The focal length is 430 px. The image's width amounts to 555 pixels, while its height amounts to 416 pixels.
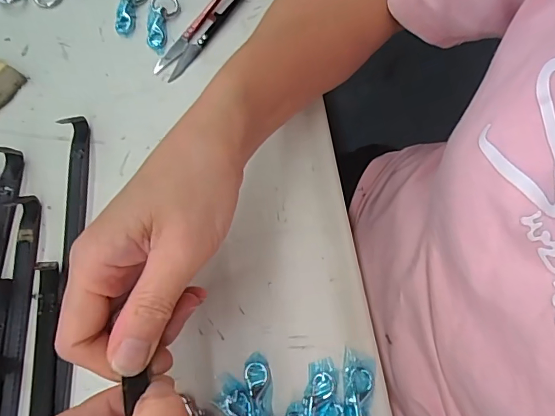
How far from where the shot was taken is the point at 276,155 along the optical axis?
30.6 cm

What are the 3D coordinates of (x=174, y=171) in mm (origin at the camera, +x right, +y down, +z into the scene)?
(-46, -16, 192)

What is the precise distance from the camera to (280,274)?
277 mm

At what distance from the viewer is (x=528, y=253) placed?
0.729 ft

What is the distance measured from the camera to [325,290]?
273 mm

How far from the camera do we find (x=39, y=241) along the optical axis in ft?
0.954

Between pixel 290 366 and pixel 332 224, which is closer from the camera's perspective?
pixel 290 366

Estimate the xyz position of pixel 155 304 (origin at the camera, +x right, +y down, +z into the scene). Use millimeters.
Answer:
(-53, 42, 189)

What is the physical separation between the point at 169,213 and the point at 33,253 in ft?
0.500

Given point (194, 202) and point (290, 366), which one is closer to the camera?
point (194, 202)

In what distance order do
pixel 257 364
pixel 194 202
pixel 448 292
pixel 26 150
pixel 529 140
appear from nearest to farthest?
1. pixel 194 202
2. pixel 529 140
3. pixel 257 364
4. pixel 448 292
5. pixel 26 150

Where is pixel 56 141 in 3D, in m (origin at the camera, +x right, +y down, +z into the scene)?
(-0.165, -0.049, 0.318)

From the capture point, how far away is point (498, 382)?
0.243m

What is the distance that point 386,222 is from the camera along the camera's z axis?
0.379 meters

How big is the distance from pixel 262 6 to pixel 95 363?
0.990 ft

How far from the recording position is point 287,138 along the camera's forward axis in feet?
1.014

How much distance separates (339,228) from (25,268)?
20.8cm

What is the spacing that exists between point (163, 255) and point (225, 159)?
2.11 inches

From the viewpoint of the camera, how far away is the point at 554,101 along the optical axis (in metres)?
0.205

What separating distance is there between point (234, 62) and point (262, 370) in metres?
0.177

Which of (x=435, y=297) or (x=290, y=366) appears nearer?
(x=290, y=366)

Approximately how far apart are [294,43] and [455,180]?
12.9 centimetres

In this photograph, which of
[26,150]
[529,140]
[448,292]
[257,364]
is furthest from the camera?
[26,150]
